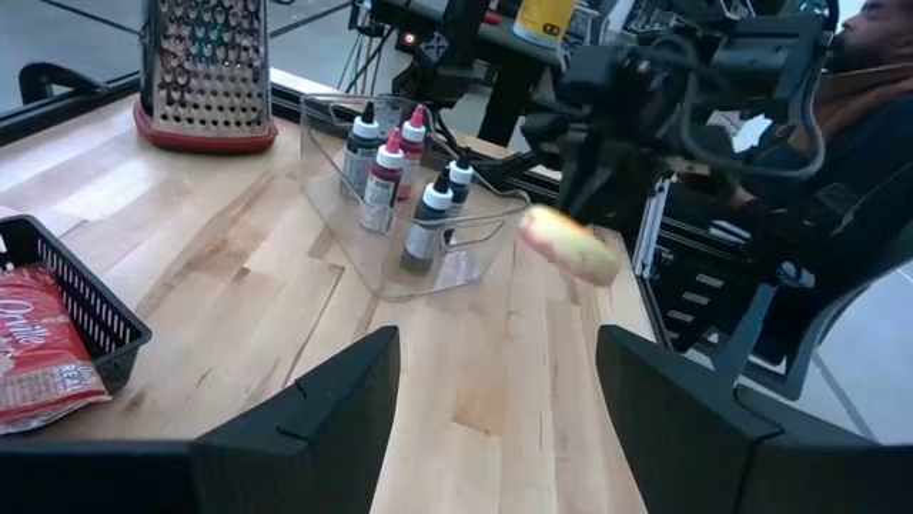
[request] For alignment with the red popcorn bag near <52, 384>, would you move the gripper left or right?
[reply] Left
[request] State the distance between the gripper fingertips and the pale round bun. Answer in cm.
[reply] 22.3 cm
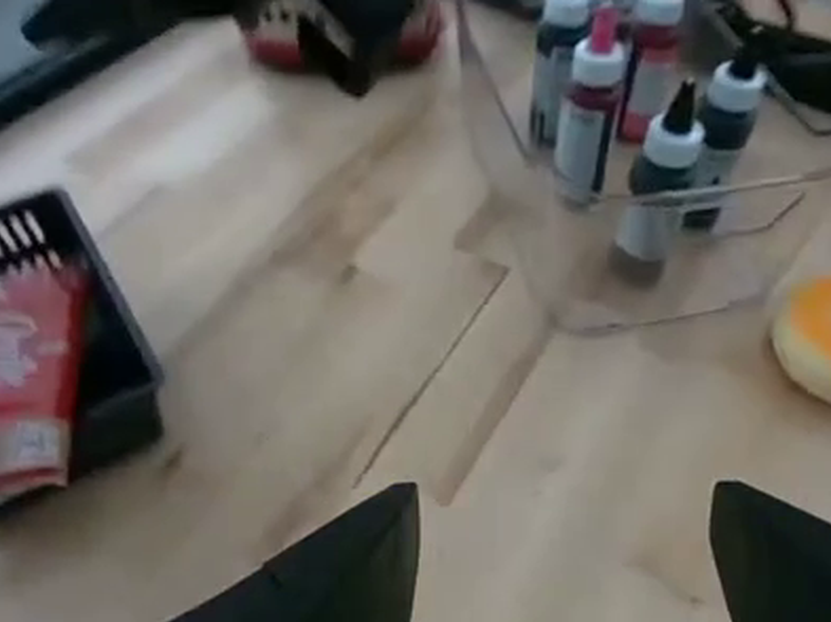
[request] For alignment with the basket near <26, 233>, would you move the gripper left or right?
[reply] Left
